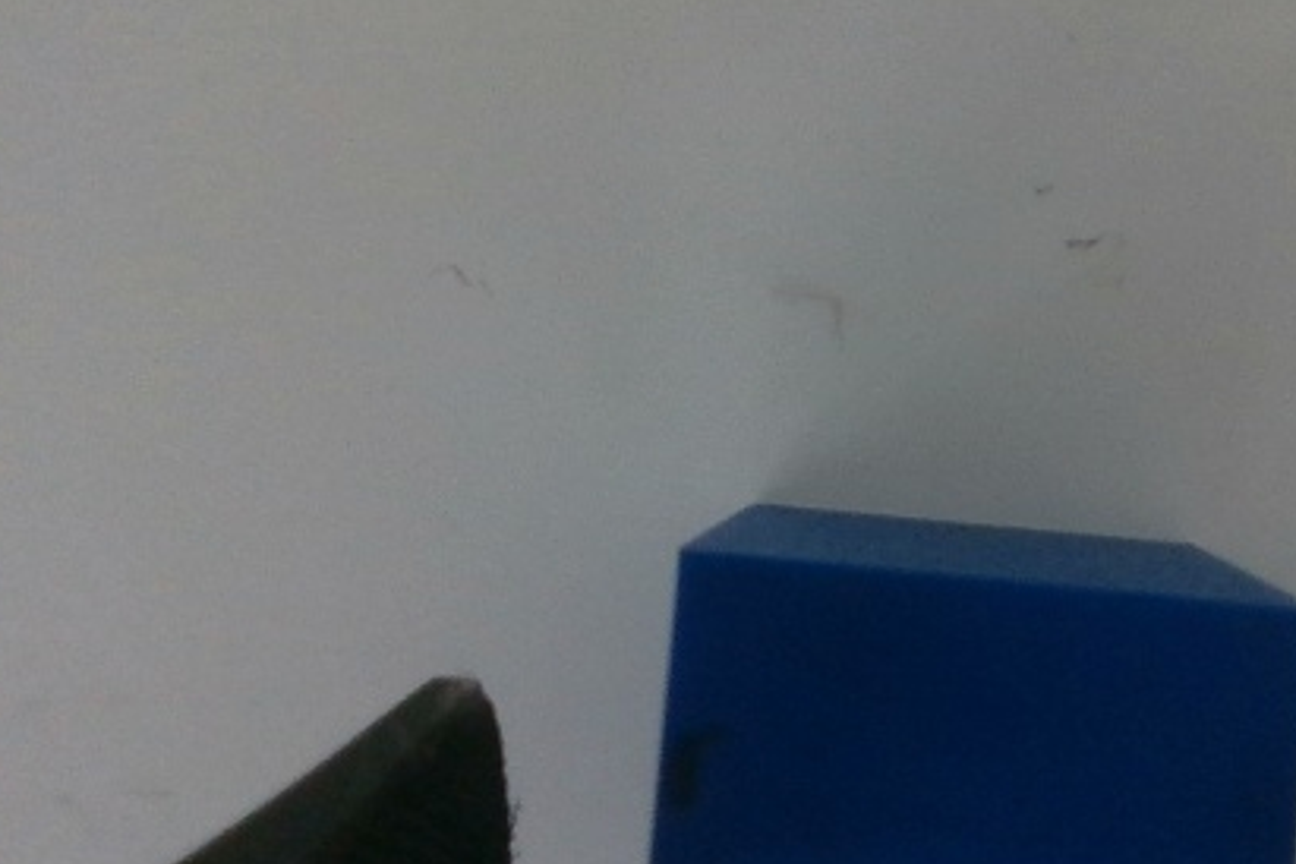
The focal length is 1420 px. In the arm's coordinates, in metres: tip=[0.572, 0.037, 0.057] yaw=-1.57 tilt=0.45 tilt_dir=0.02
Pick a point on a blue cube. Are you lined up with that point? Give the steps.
Blue cube: pixel (991, 707)
Spot straight below the gripper: (928, 795)
Offset right in the picture ≈ 0.005 m
Offset up in the picture ≈ 0.007 m
Picture right, in the arm's axes = (cos(yaw), sin(yaw)) = (cos(-1.57), sin(-1.57)) = (0.001, -1.000)
Picture up, in the arm's axes = (-sin(yaw), cos(yaw)) = (1.000, 0.001)
Move = offset right · picture right + offset up · picture up = 0.005 · (0.001, -1.000) + 0.007 · (1.000, 0.001) = (0.007, -0.005) m
New position = tip + move = (0.572, 0.037) + (0.007, -0.005) = (0.579, 0.032) m
Length of the move = √(0.007² + (-0.005)²) = 0.009 m
Lined up (within 0.02 m)? 0.009 < 0.02, so yes
